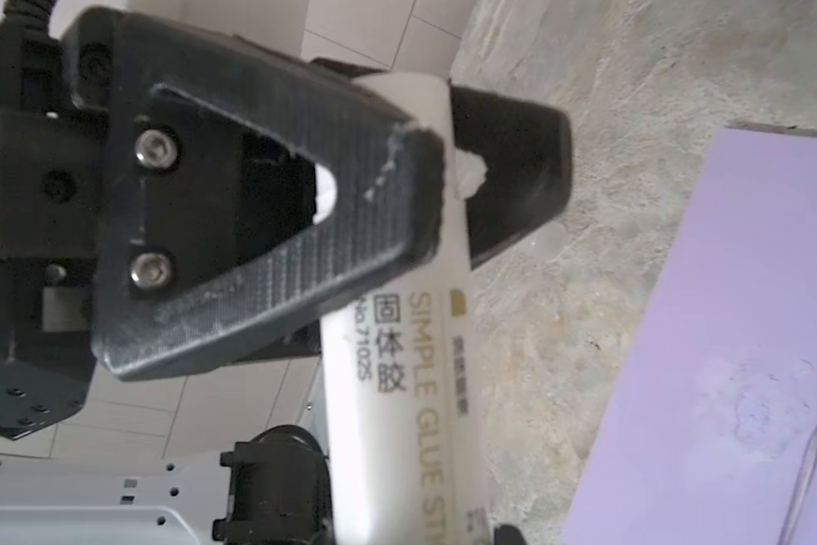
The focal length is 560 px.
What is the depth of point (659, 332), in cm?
29.4
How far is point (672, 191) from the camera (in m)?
0.31
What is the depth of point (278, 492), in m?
0.41
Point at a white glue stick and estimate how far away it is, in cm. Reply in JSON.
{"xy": [412, 441], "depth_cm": 7.6}
